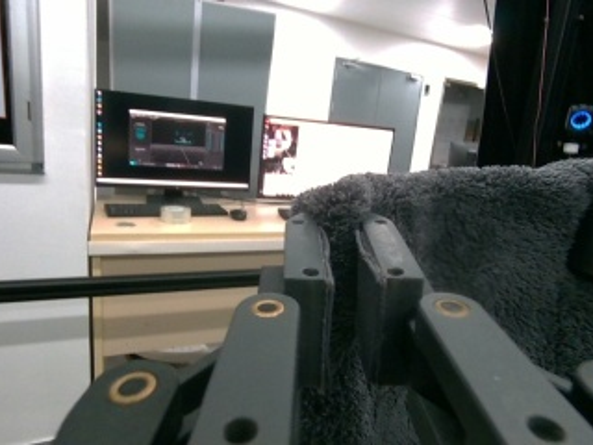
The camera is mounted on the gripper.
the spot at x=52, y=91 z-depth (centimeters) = 103.5
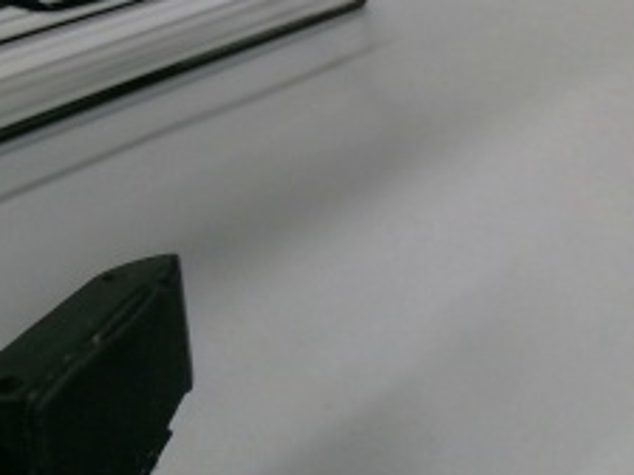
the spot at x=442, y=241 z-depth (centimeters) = 18.3
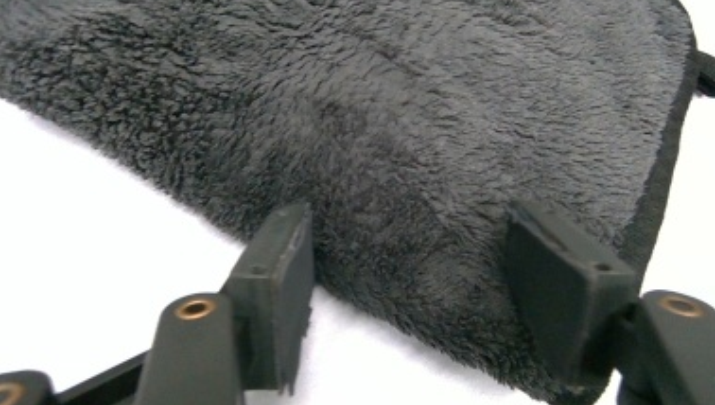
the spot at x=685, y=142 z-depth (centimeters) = 14.3
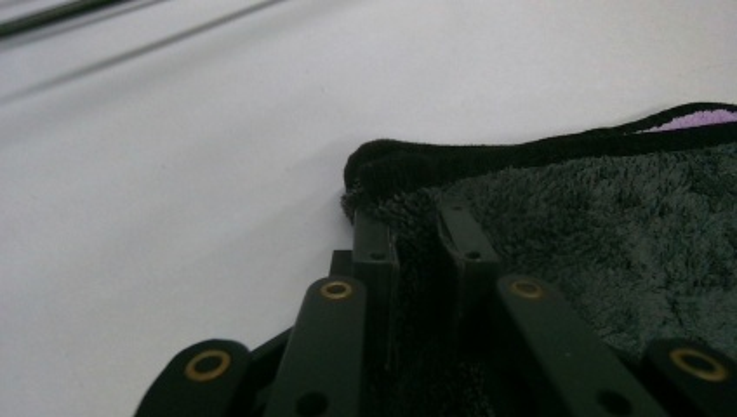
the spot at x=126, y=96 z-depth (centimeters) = 12.6
